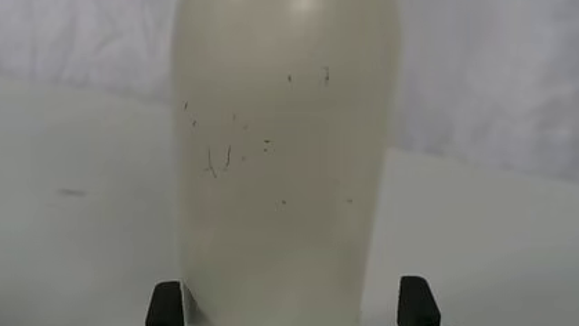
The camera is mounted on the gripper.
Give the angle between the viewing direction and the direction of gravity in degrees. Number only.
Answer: 62
